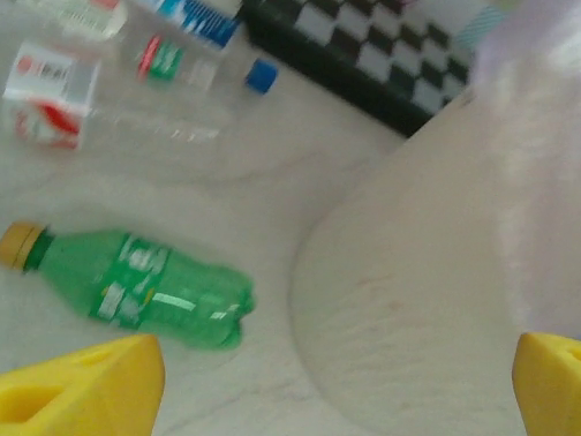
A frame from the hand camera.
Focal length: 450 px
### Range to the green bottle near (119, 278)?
Around 27.5 centimeters.

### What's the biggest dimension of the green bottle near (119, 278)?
Around 15.5 centimeters.

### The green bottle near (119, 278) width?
Around 5.5 centimeters.

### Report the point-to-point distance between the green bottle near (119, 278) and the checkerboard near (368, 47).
Around 37.1 centimeters.

